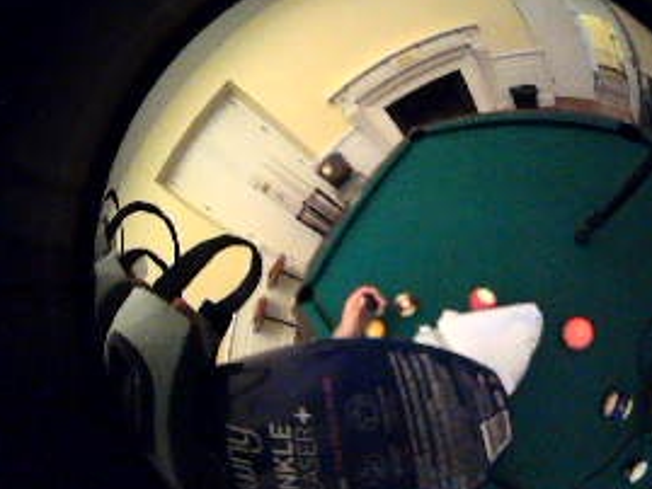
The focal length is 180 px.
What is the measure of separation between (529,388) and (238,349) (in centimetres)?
374.0

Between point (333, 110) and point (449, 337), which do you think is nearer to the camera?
point (449, 337)

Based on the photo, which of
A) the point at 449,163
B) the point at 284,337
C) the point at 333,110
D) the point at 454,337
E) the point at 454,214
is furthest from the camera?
the point at 284,337

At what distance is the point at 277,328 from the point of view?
3.088 metres

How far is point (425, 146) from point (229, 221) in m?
2.994

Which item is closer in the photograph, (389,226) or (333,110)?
(389,226)

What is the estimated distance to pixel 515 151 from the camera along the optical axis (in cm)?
37.2

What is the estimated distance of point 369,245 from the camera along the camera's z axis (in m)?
0.757

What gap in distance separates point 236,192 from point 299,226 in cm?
118.0

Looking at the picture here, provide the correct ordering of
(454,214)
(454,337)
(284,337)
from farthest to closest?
(284,337)
(454,214)
(454,337)

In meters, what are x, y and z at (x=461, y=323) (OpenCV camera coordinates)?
(0.245, 0.148, 0.258)

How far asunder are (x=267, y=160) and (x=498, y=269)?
3190mm

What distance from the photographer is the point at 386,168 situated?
98.6 centimetres

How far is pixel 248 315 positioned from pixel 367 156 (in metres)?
3.260

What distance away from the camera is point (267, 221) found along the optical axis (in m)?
3.086

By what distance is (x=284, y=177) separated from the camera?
2958 mm

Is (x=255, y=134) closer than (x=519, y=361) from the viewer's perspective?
No

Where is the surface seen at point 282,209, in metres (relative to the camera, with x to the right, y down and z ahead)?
(-0.725, -0.570, 3.081)

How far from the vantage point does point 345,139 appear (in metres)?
2.688

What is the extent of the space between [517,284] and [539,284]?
4.9 cm

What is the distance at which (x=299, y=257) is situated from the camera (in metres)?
3.310

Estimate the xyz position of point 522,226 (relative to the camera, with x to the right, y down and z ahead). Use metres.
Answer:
(0.453, -0.062, 0.271)

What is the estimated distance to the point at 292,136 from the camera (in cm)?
266.4
